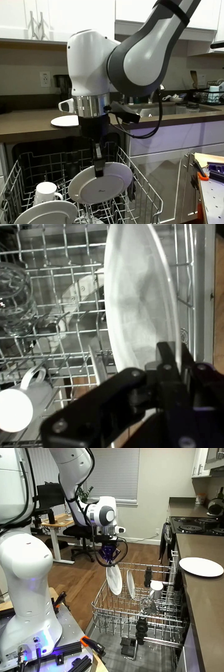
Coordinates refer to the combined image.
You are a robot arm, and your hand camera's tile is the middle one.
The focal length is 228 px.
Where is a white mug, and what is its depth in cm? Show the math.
Pixel: (12, 411)
Endpoints: (12, 386), (35, 417)
Apparent span = sqrt((35 - 12)^2 + (417 - 386)^2) = 39 px
Physical span: about 7.6 cm
Depth = focal length * physical span / apparent span = 228 * 7.6 / 39 = 44.4 cm
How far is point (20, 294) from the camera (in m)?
0.344
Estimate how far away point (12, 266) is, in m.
0.339
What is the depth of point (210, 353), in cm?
88.5
